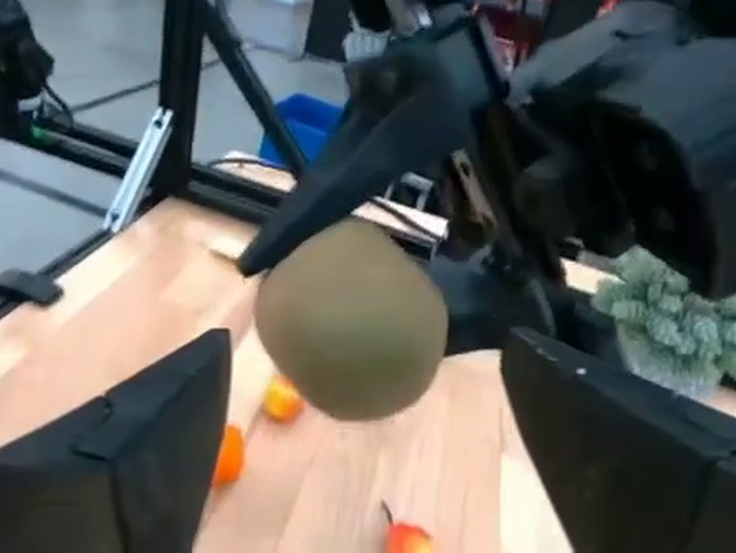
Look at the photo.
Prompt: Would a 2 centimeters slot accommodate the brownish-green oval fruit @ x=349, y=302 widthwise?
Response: no

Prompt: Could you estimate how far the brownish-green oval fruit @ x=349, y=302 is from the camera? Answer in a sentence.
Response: The distance between the lens and the brownish-green oval fruit @ x=349, y=302 is 12.5 centimeters.

